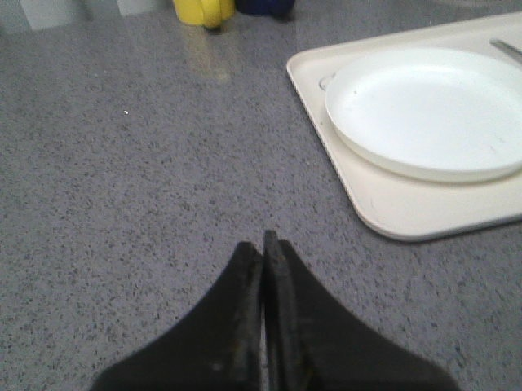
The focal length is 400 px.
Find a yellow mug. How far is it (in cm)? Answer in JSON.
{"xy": [194, 14], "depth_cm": 55.8}
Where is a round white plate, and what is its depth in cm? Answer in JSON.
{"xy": [432, 114], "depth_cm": 35.9}
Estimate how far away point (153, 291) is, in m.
0.254
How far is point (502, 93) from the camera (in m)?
0.369
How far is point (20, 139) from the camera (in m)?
0.395
